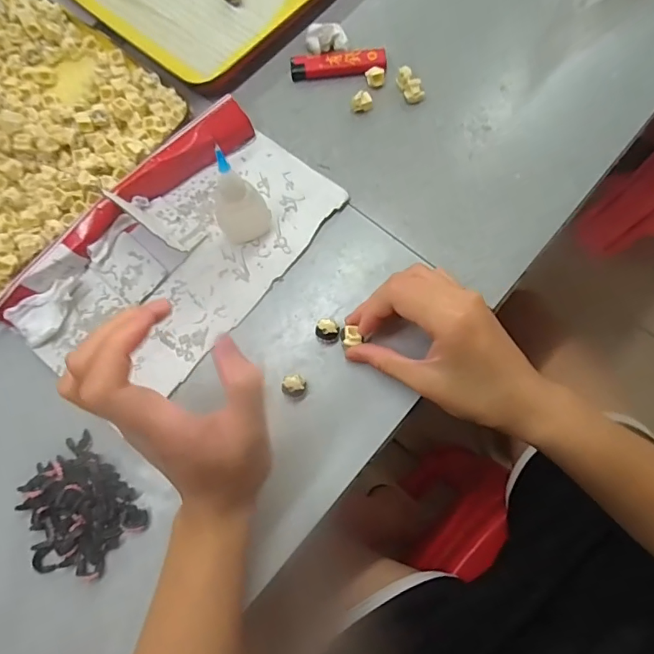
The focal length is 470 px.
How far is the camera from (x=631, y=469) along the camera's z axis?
11.55 inches

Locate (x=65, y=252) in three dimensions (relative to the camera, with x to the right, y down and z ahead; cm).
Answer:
(-18.6, -5.3, 33.7)

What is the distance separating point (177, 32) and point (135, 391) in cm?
33.8

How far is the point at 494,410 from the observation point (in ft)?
0.936

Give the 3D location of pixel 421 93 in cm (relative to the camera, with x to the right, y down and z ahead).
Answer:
(7.6, -18.8, 38.2)

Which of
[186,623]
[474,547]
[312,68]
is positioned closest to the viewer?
[186,623]

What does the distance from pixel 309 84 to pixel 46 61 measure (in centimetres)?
22.4

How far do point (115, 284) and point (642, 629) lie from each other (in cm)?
44.9

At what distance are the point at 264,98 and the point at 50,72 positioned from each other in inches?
7.20

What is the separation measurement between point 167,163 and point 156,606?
0.297m

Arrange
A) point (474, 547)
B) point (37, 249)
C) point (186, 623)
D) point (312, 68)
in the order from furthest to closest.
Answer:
point (474, 547) > point (312, 68) > point (37, 249) > point (186, 623)

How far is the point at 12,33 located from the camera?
39.7 centimetres

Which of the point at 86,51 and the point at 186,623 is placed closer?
the point at 186,623

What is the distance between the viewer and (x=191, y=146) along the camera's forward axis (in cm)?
36.4

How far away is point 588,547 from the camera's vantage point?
0.403 m

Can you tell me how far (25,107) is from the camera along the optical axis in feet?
1.248

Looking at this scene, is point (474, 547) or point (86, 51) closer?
point (86, 51)

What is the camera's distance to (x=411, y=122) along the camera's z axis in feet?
1.258

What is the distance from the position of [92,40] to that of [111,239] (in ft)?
0.625

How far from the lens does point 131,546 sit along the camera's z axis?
0.305 metres

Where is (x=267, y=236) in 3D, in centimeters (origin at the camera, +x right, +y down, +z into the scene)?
(-4.5, -6.9, 35.9)

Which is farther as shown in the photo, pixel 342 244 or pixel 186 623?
pixel 342 244

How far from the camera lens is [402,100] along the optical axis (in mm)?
387
